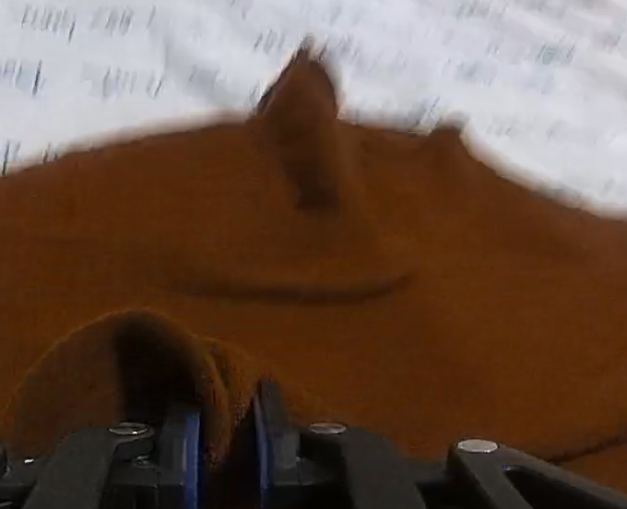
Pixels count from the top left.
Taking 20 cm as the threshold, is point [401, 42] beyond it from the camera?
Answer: Yes.
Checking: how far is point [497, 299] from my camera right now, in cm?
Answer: 30.1 cm.
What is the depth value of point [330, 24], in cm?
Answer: 49.3 cm.
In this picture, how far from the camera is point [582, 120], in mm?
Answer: 499 mm.
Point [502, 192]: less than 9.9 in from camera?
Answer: No.
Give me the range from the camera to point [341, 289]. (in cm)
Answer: 26.1 cm.
